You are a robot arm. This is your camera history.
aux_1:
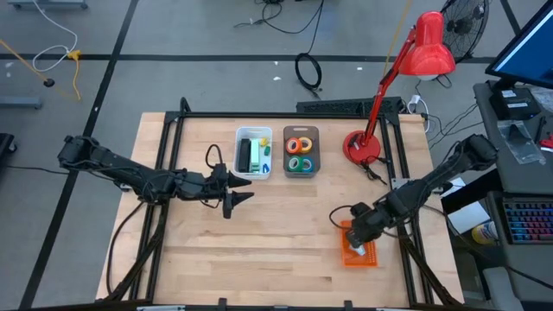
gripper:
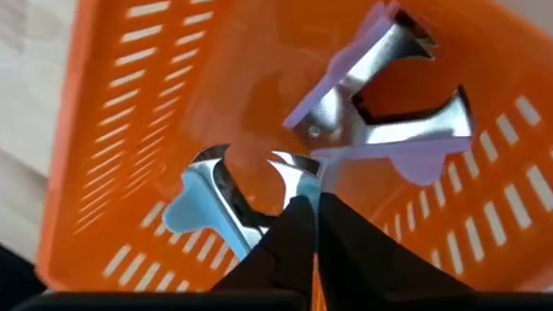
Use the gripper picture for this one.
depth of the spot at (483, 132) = 12.1 centimetres
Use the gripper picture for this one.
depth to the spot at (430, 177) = 12.3 centimetres
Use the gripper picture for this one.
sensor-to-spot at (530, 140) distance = 10.3 centimetres
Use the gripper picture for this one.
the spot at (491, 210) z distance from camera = 10.8 centimetres
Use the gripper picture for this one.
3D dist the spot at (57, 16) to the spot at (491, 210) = 17.4 centimetres
